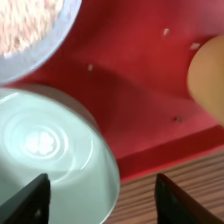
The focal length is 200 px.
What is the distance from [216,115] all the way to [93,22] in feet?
0.33

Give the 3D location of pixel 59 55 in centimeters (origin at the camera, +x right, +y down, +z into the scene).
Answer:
(-3.7, -4.0, 14.1)

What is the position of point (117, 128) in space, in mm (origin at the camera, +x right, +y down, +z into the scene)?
(5, 14, 169)

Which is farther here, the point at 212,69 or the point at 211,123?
the point at 211,123

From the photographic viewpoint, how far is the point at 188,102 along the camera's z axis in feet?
0.56

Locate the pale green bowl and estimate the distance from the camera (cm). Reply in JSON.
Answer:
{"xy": [11, 149], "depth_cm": 16.1}

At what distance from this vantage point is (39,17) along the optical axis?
12.2 centimetres

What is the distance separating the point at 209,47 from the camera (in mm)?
140

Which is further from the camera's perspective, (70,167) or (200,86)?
(70,167)

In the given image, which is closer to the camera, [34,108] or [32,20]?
[32,20]

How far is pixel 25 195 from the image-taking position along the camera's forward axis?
0.07 metres

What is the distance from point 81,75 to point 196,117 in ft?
0.34

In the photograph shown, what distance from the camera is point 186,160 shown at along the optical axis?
19.6 cm

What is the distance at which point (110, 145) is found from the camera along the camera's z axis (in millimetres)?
175

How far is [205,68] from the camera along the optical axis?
0.434 feet

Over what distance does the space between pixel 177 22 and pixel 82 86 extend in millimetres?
82

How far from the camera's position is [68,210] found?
16.4 centimetres
